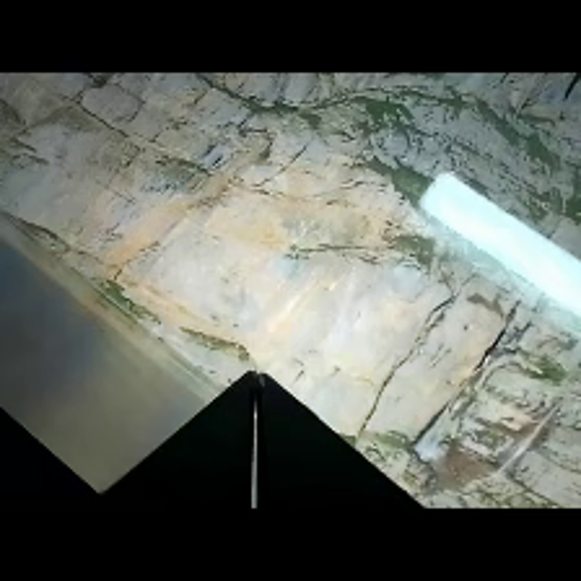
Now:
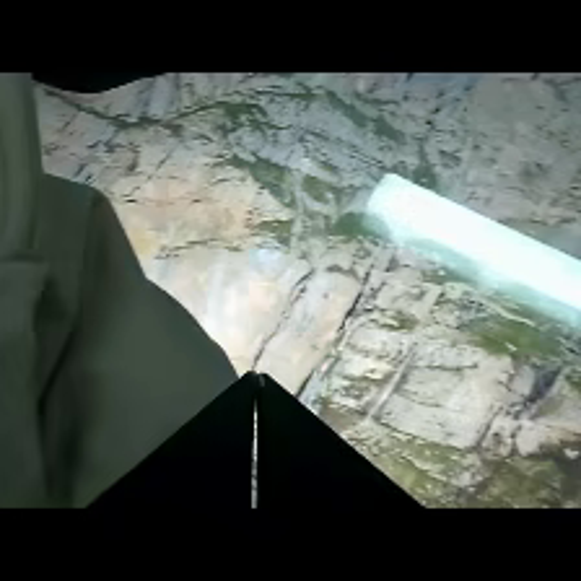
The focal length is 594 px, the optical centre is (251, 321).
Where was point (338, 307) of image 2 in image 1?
[478, 342]
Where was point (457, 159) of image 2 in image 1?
out of view
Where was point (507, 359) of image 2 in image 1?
out of view
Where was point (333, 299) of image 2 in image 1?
[473, 333]
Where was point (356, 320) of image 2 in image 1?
[496, 360]
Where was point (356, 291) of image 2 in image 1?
[499, 328]
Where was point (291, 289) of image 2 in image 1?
[428, 314]
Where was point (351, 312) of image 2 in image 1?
[491, 350]
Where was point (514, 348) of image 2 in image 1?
out of view
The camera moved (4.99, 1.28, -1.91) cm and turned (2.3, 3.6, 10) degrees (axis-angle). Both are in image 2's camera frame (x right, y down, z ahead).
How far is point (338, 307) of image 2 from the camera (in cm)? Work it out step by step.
Same point in image 1: (478, 342)
Lens distortion: small
With the camera's turn undone = (478, 342) rotated by (-2.3, -3.6, -10) degrees = (439, 329)
Shift in x = 439 - 338 = 101 px
Pixels from centre = 439 - 251 = 188 px
Depth = (focal length * move right - pixels from centre * move ahead) / shift = (594 * 4.99 - 188 * (-1.91)) / 101 = (2964.06 - (-359.08)) / 101 = 3323.14 / 101 = 32.9 cm
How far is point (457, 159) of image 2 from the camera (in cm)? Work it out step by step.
Same point in image 1: out of view, so can't triangulate
Estimated depth ~ 33.9 cm
